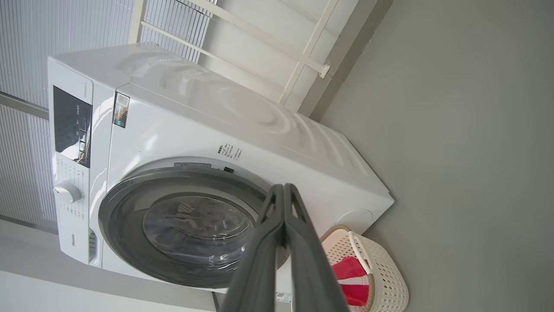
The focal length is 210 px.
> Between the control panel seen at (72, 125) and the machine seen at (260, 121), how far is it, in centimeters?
40.8cm
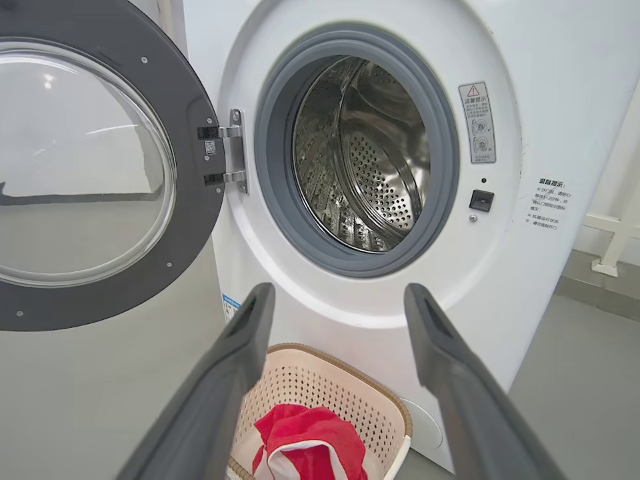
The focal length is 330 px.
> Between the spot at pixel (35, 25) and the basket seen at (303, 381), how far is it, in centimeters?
63.0cm
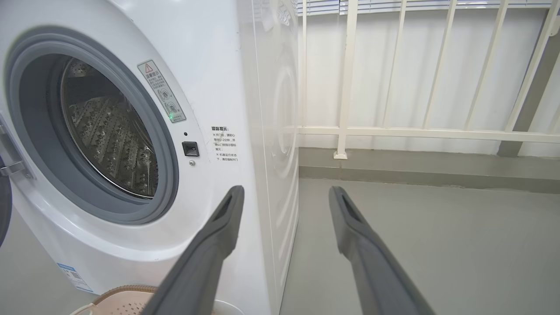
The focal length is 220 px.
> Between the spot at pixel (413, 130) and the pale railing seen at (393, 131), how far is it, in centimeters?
9.8cm
